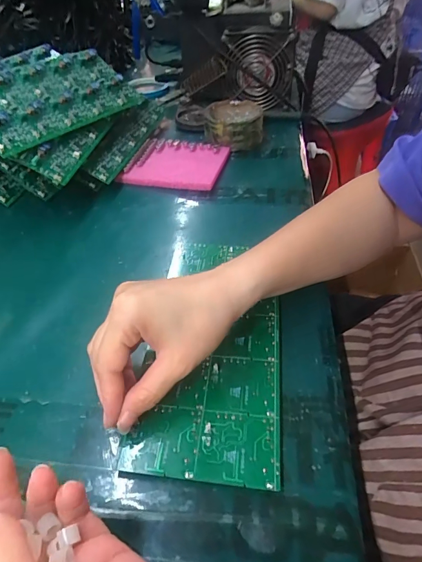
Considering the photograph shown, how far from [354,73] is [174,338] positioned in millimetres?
1102

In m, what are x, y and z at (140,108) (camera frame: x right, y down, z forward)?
(-0.112, -0.273, 0.572)

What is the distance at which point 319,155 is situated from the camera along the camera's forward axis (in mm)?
772

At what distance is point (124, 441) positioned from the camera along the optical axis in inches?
10.03

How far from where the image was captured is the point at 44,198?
46.8cm

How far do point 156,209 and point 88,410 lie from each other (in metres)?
0.26

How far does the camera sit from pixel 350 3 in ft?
3.10

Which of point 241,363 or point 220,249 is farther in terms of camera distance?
point 220,249

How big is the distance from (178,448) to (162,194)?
331 mm

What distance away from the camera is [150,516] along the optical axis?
0.23 meters

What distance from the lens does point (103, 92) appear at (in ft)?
1.63

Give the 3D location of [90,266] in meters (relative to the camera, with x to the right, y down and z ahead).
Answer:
(-0.130, -0.016, 0.392)

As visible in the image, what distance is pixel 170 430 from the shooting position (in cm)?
25.8

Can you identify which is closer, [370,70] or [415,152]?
[415,152]

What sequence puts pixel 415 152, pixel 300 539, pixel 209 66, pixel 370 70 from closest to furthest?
1. pixel 300 539
2. pixel 415 152
3. pixel 209 66
4. pixel 370 70

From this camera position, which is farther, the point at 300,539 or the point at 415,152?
the point at 415,152

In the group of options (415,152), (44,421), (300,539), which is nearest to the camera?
(300,539)

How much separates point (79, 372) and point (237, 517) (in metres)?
0.16

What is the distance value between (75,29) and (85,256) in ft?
1.76

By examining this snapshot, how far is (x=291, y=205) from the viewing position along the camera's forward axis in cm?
45.7

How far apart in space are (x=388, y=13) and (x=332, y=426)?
1141mm

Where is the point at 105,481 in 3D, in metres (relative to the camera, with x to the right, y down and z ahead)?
(-0.070, 0.133, 0.244)

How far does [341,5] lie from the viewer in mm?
949
